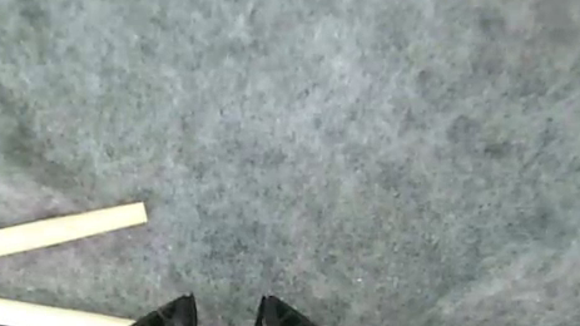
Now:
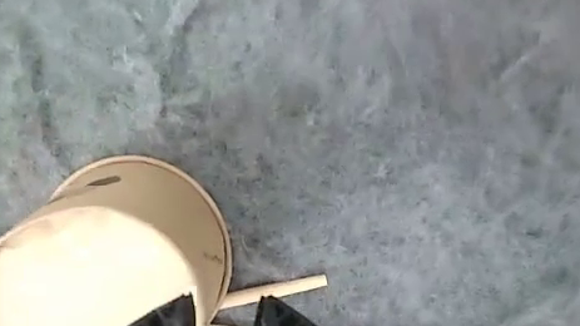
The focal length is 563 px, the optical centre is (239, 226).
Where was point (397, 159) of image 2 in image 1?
[268, 8]
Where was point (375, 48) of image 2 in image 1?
out of view
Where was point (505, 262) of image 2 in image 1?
[447, 197]
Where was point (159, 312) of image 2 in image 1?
on the gripper
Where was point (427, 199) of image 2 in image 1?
[321, 84]
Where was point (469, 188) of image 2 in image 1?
[390, 66]
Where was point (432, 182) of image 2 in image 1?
[329, 53]
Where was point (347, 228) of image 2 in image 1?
[186, 132]
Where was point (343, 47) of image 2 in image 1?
out of view
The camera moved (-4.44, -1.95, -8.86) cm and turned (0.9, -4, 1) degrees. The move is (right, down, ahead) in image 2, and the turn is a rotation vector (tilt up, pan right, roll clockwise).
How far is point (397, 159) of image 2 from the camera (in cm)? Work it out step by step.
Match in image 1: (268, 8)
Lens distortion: small
Corrected for the turn = (268, 8) rotated by (-0.9, 4, -1) degrees = (304, 16)
Parallax in y = 16 − 159 = -143 px
Pixels from centre = 16 − 226 = -210 px
Depth = (focal length × move down − pixels from centre × move ahead) ÷ parallax = (563 × (-1.95) − (-210) × (-8.86)) ÷ (-143) = (-1097.85 − 1860.6) ÷ (-143) = -2958.45 ÷ (-143) = 20.7 cm
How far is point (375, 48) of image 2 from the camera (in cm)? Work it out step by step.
Match in image 1: out of view, so can't triangulate
Depth ≈ 19.5 cm
